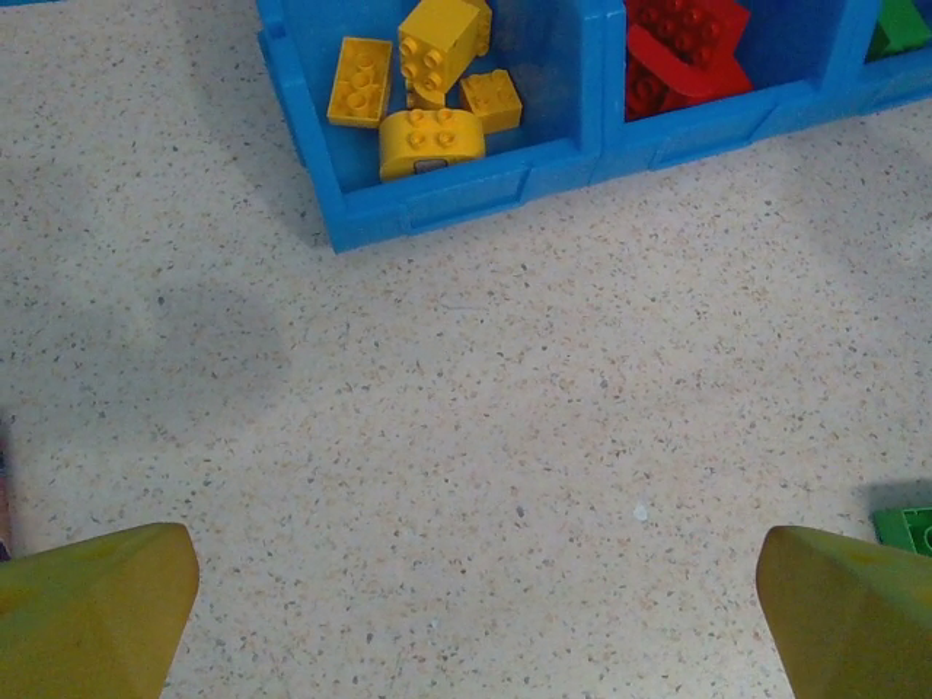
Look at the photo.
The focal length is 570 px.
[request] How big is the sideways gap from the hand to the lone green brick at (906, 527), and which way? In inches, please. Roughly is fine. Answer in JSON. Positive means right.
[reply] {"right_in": 8}
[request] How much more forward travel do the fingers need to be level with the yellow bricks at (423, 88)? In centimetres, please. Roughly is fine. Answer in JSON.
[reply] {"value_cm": 30}
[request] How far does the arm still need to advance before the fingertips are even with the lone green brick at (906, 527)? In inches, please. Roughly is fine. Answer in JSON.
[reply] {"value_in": 6}
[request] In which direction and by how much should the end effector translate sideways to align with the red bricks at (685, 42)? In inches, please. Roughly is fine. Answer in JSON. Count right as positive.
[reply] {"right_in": 5}
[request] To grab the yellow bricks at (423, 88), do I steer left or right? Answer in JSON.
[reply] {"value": "left"}
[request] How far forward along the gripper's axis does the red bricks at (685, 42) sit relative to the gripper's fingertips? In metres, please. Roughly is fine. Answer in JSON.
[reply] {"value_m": 0.33}
